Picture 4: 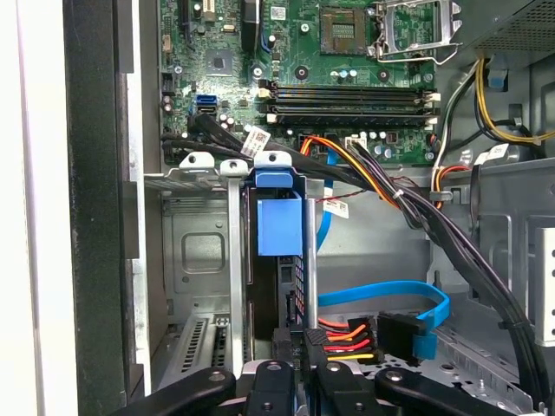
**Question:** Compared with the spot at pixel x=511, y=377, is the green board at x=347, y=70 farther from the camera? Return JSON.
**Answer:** {"answer": true}

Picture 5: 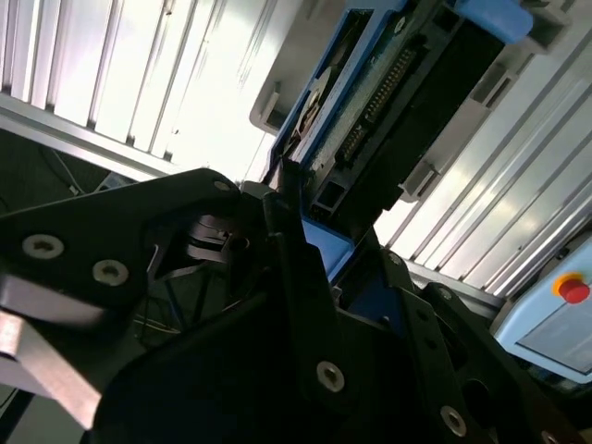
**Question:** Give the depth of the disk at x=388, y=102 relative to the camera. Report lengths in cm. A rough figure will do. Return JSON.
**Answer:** {"answer_cm": 12}

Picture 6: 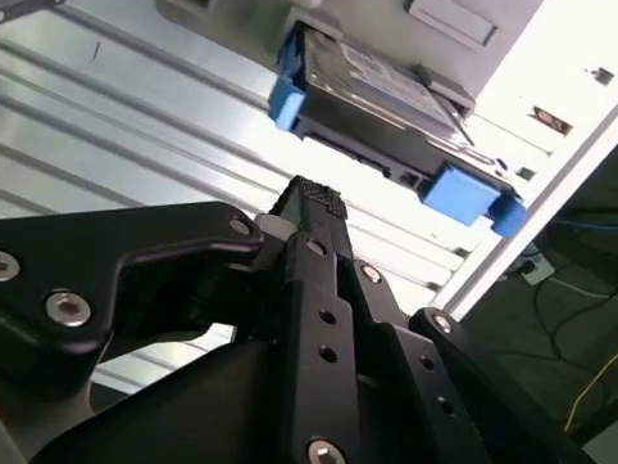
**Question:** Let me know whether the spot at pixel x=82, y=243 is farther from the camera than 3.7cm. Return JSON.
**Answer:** {"answer": true}

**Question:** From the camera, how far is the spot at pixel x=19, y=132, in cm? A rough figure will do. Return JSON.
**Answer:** {"answer_cm": 37}

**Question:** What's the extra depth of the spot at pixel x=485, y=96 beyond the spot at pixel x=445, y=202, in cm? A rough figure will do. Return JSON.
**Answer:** {"answer_cm": 14}

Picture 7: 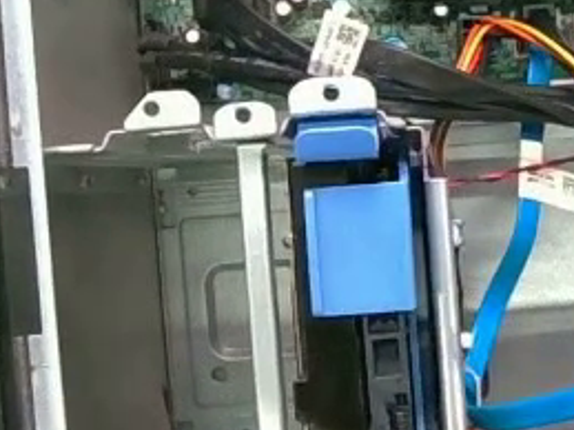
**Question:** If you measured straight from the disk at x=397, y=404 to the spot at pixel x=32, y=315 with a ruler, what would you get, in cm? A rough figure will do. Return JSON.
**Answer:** {"answer_cm": 7}

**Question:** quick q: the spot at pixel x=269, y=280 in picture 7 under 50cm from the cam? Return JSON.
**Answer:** {"answer": true}

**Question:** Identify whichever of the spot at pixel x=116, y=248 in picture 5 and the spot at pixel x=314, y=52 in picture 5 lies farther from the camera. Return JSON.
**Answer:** {"answer": "spot at pixel x=314, y=52 in picture 5"}

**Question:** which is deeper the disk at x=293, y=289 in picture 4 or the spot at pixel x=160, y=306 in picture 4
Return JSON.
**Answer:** {"answer": "spot at pixel x=160, y=306 in picture 4"}

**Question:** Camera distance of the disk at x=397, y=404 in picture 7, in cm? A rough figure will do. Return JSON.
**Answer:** {"answer_cm": 18}

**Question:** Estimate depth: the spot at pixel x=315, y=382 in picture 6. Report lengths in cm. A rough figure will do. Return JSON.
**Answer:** {"answer_cm": 8}

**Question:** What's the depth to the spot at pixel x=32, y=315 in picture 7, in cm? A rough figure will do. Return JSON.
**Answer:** {"answer_cm": 18}

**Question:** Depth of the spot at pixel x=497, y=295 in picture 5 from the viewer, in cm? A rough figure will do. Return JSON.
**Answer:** {"answer_cm": 50}

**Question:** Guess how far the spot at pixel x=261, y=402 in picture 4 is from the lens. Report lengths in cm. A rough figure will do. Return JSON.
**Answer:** {"answer_cm": 9}

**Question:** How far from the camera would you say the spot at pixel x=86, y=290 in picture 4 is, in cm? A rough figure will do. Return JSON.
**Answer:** {"answer_cm": 13}

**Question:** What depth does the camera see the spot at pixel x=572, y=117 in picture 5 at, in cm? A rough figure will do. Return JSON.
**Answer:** {"answer_cm": 38}

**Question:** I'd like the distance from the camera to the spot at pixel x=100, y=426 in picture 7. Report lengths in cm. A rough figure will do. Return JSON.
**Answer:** {"answer_cm": 26}

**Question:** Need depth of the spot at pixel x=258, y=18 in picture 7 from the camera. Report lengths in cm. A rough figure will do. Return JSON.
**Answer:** {"answer_cm": 26}

